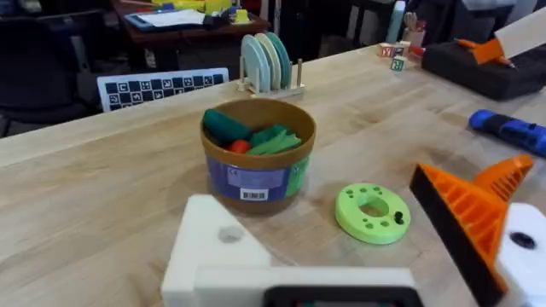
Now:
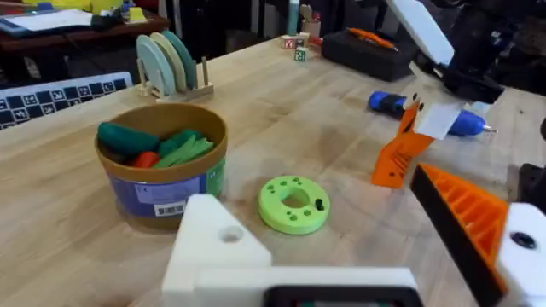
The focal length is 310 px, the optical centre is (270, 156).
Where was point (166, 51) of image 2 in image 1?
[267, 51]
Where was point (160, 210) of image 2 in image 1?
[245, 194]
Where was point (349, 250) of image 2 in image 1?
[424, 269]
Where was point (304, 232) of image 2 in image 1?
[378, 242]
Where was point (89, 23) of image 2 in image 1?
[201, 22]
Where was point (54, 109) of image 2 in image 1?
[162, 95]
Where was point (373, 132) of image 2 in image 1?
[471, 153]
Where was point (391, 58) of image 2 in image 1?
[505, 75]
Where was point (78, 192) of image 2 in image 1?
[178, 167]
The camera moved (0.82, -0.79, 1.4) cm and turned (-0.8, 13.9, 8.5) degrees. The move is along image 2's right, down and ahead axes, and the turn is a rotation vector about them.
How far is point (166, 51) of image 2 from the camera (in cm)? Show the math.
In image 1: (267, 51)
Lens distortion: small
With the camera's turn undone = (267, 51) rotated by (0.8, -13.9, -8.5) degrees = (173, 49)
Shift in x = 173 − 166 = 7 px, too small to triangulate
Estimated depth ≈ 55.5 cm
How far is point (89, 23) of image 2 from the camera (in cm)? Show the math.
In image 1: (201, 22)
Lens distortion: small
With the camera's turn undone = (201, 22) rotated by (0.8, -13.9, -8.5) degrees = (93, 22)
Shift in x = 93 − 89 = 4 px, too small to triangulate
Estimated depth ≈ 128.1 cm
